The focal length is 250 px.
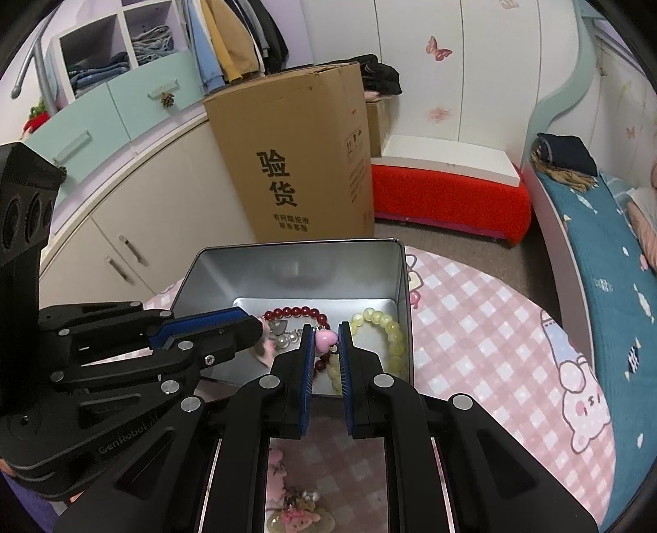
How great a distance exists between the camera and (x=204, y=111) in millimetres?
769

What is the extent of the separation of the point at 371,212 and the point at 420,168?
30.0cm

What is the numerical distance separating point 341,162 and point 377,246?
2.051ft

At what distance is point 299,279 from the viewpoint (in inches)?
7.48

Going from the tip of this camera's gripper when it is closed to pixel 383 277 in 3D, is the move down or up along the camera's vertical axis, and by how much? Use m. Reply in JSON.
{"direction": "up", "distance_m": 0.034}

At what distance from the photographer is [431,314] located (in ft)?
0.604

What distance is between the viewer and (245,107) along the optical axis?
0.605m

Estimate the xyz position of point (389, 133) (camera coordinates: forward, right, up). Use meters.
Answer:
(1.151, 0.339, 0.729)

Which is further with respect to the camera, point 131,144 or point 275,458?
point 131,144

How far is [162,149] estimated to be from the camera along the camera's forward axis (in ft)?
1.937

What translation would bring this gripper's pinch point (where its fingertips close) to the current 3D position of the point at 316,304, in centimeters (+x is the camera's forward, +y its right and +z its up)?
(7.8, -0.7, 1.1)

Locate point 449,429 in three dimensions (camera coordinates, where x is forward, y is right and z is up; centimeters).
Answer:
(5.9, 3.8, -4.7)

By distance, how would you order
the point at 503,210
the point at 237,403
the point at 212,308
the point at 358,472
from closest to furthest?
1. the point at 237,403
2. the point at 358,472
3. the point at 212,308
4. the point at 503,210

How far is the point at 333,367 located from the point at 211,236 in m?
0.855

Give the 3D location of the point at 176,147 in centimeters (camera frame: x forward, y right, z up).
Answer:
(62.7, -46.3, 39.5)

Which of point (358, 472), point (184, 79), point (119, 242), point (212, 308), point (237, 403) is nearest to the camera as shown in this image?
point (237, 403)

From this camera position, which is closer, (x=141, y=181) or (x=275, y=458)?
(x=275, y=458)

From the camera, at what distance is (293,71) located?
592mm

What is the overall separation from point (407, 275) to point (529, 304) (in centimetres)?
14.3

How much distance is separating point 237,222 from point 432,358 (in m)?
0.977

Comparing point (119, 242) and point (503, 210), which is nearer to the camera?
point (119, 242)

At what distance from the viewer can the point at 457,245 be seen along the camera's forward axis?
113.3 cm

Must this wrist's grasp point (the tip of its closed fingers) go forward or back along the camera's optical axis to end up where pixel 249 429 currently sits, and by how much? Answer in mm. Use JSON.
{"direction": "back", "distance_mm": 71}

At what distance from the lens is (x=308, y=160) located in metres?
0.701

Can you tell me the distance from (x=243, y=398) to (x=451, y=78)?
138.0cm

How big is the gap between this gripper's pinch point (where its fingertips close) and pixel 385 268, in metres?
0.068

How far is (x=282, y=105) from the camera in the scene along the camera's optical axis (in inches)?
22.43
